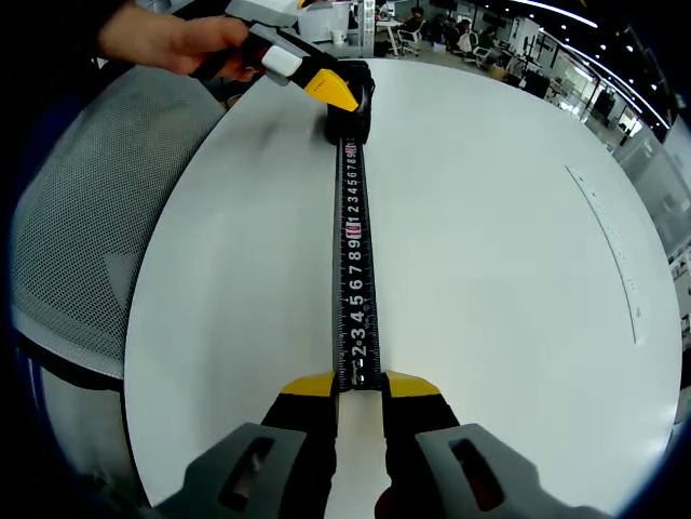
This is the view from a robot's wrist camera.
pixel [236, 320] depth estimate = 14.3 centimeters
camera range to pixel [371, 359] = 11.7 centimeters
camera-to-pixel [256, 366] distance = 13.0 centimeters
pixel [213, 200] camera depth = 19.4 centimeters
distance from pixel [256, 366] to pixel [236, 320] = 3.5 centimeters
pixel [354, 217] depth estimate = 16.2 centimeters
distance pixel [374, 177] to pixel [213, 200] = 16.1 centimeters
